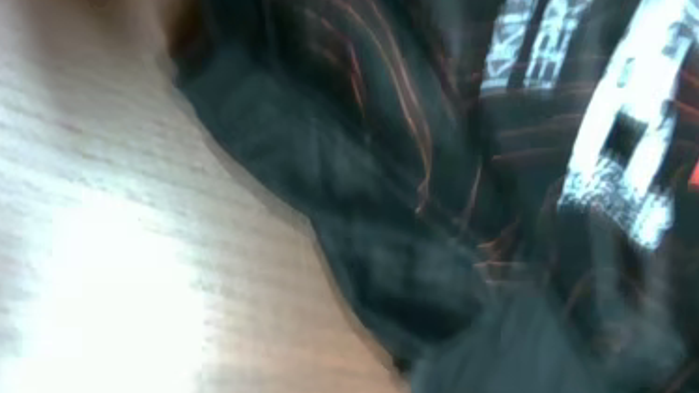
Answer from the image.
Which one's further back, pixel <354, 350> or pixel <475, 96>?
Pixel <354, 350>.
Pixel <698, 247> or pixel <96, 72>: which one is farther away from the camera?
I'd go with pixel <698, 247>.
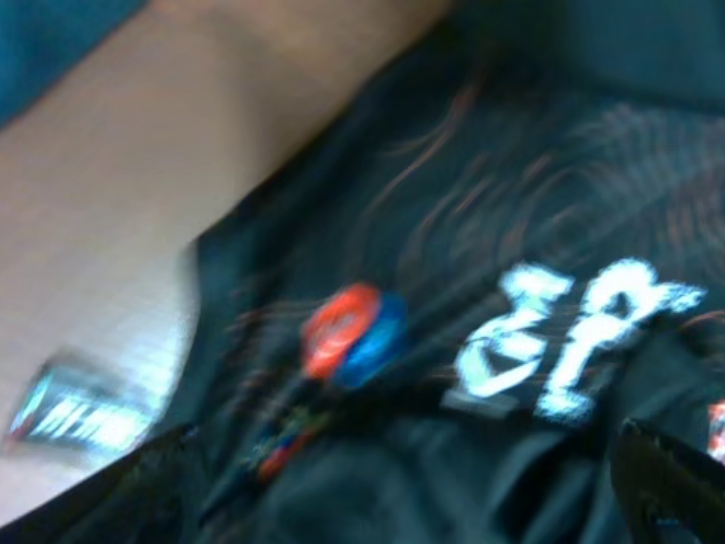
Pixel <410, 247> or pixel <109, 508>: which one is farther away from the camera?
I'd go with pixel <410, 247>.
